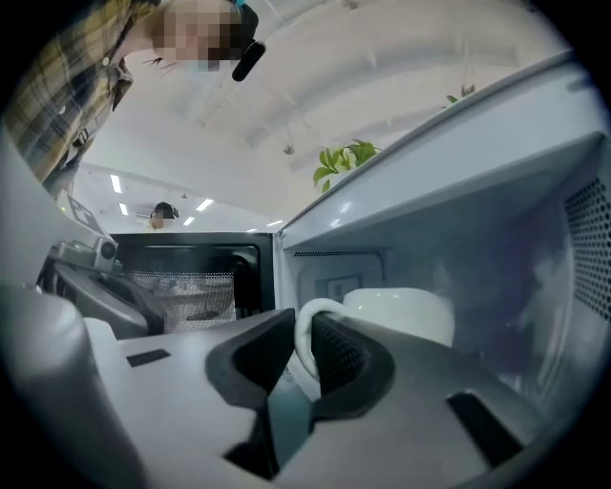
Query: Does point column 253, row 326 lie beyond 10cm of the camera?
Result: No.
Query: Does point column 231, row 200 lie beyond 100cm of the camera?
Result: Yes.
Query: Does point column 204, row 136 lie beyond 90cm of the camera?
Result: Yes.
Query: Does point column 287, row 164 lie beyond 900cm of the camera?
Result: No.
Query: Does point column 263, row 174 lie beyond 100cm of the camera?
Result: Yes.
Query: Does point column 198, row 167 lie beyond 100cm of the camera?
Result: Yes.
